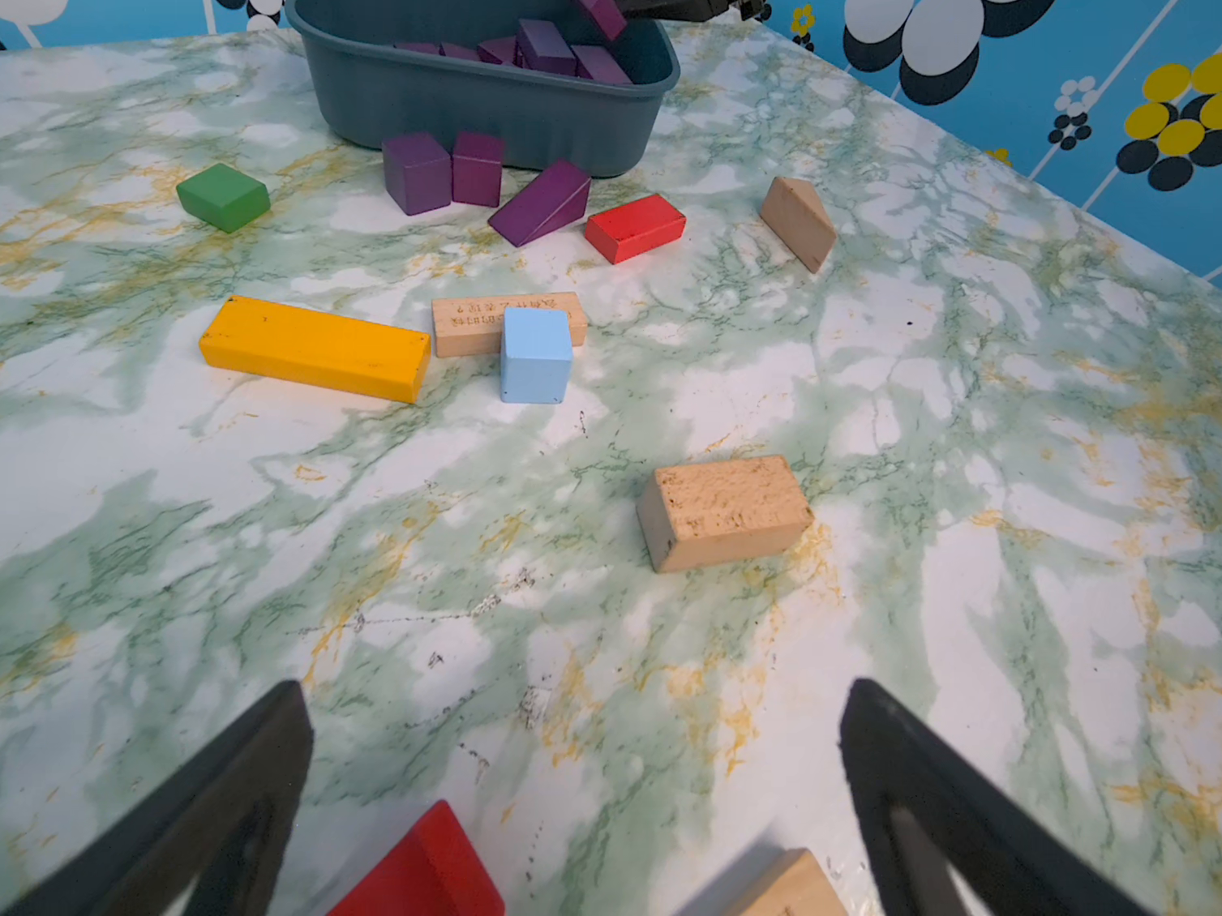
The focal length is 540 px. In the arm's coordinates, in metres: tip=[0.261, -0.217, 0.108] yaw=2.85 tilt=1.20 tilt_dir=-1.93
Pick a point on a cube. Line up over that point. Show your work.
Cube: pixel (222, 194)
Where the gripper would land: (512, 797)
Gap right in the image ≈ -0.170 m
Gap up in the image ≈ 0.241 m
Image right, in the arm's axes = (cos(yaw), sin(yaw)) = (cos(2.85), sin(2.85)) = (-0.958, 0.287)
Image up, in the arm's axes = (-sin(yaw), cos(yaw)) = (-0.287, -0.958)
Move = gap right · image right + gap up · image up = -0.170 · (-0.958, 0.287) + 0.241 · (-0.287, -0.958) = (0.094, -0.280) m
Goal = tip + move = (0.261, -0.217) + (0.094, -0.280) = (0.355, -0.497) m
Length of the move = √(0.094² + (-0.280)²) = 0.295 m
Lined up before the move (within 0.02 m)? 0.295 ≥ 0.02, so no
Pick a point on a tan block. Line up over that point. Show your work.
Tan block: pixel (725, 512)
Where the gripper would land: (512, 797)
Gap right in the image ≈ 0.074 m
Gap up in the image ≈ 0.083 m
Image right, in the arm's axes = (cos(yaw), sin(yaw)) = (cos(2.85), sin(2.85)) = (-0.958, 0.287)
Image up, in the arm's axes = (-sin(yaw), cos(yaw)) = (-0.287, -0.958)
Move = gap right · image right + gap up · image up = 0.074 · (-0.958, 0.287) + 0.083 · (-0.287, -0.958) = (-0.095, -0.058) m
Goal = tip + move = (0.261, -0.217) + (-0.095, -0.058) = (0.166, -0.275) m
Length of the move = √((-0.095)² + (-0.058)²) = 0.111 m
Lined up before the move (within 0.02 m)? 0.111 ≥ 0.02, so no
